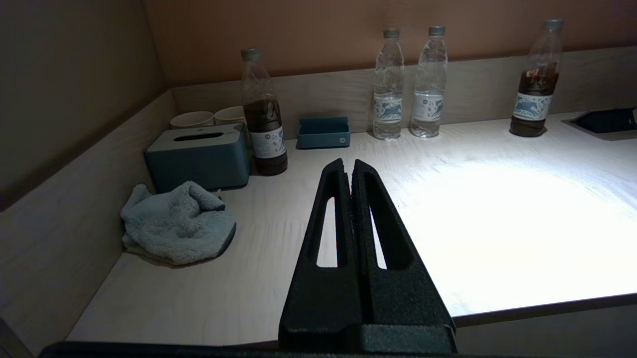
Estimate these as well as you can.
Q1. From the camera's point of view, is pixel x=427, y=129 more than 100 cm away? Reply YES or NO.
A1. NO

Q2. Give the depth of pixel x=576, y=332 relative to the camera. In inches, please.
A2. 14.4 in

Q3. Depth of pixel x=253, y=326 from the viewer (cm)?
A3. 34.0 cm

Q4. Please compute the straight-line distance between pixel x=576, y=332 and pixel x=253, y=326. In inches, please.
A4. 14.3 in

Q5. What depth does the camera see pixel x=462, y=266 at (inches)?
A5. 15.4 in

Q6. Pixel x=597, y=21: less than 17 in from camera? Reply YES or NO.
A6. NO

